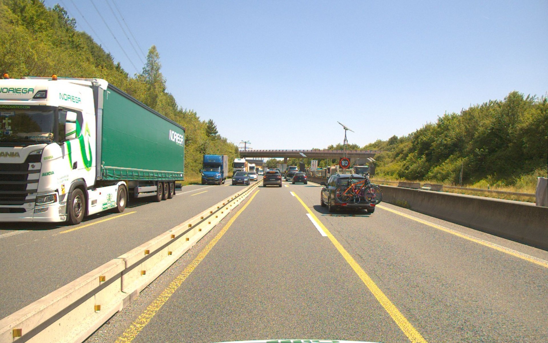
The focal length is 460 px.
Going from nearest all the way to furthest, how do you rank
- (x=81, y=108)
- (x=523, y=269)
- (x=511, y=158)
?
(x=523, y=269) < (x=81, y=108) < (x=511, y=158)

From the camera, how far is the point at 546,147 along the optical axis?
55915 mm

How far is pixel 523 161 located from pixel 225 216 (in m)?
55.4

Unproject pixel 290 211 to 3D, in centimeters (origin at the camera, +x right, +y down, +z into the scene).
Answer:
(46, 157, 1773)

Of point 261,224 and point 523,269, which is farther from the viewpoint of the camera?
point 261,224

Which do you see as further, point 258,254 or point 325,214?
point 325,214

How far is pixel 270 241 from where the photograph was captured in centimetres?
1010

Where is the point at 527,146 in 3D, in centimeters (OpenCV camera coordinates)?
(3120, -267, 5786)

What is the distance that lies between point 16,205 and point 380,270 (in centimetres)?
1012

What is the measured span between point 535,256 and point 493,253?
0.75 metres

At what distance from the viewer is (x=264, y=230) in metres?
11.9

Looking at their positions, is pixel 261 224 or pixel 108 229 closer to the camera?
pixel 108 229

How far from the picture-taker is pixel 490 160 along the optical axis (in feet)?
218

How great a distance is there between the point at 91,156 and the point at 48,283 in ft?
26.5

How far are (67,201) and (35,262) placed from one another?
17.7 ft

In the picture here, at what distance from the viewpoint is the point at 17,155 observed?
12.3 m

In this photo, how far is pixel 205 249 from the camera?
356 inches

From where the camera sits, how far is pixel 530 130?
57.2 metres

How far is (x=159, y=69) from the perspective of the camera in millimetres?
75952

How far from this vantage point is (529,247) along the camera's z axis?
995 cm

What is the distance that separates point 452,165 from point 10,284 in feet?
250

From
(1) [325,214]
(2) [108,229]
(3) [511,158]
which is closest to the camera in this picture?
(2) [108,229]

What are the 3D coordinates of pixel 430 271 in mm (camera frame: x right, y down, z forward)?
(2432, 1559, 7358)
